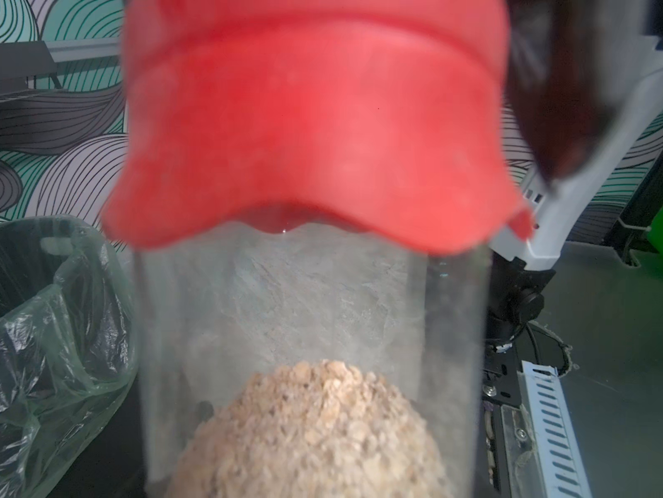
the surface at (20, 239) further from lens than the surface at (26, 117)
no
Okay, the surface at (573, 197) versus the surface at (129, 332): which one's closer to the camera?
surface at (129, 332)
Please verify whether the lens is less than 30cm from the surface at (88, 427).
yes
